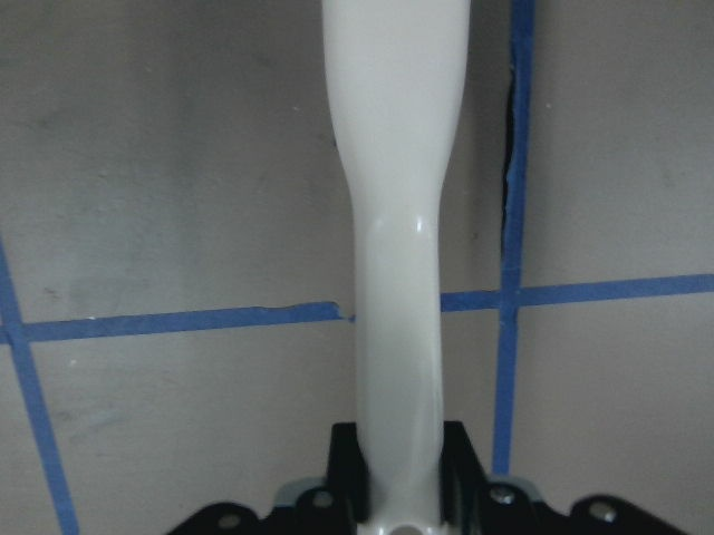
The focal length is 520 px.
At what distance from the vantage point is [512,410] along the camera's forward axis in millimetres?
274

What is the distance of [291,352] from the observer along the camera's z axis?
256 millimetres

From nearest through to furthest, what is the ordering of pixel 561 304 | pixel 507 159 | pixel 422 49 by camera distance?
1. pixel 422 49
2. pixel 507 159
3. pixel 561 304

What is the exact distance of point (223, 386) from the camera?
0.853ft

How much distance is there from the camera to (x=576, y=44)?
214 millimetres

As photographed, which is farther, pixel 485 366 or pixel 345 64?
pixel 485 366

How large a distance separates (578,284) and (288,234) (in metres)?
0.142

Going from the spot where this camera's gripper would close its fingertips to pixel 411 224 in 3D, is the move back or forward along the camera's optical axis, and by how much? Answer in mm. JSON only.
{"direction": "back", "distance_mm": 21}

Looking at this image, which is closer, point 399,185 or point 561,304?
point 399,185

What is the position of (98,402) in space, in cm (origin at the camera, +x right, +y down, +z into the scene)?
(-13.0, 6.7, 25.9)

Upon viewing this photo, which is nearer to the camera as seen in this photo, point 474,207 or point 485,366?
point 474,207

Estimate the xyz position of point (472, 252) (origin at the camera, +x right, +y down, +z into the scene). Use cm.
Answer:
(5.4, -0.8, 24.4)

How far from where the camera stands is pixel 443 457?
14.5cm

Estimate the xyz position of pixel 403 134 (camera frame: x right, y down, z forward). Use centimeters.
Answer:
(1.2, -3.6, 13.8)

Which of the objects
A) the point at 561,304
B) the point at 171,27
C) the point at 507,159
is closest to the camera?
the point at 171,27

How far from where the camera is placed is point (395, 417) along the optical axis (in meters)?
0.138

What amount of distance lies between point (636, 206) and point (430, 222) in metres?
0.147

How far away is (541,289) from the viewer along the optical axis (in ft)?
0.826

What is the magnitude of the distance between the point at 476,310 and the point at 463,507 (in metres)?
0.139

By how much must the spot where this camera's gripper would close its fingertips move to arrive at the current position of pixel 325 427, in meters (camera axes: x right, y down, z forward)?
(-0.030, 0.025, 0.111)

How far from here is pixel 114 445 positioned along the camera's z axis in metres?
0.268

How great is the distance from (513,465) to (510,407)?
0.125 feet

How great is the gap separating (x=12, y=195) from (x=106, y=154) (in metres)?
0.046

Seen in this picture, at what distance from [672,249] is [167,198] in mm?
237

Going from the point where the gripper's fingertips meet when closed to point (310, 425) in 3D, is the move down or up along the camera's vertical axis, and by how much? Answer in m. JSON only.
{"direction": "down", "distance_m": 0.024}

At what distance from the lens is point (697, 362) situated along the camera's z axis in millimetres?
270

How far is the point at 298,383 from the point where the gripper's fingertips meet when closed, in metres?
0.110
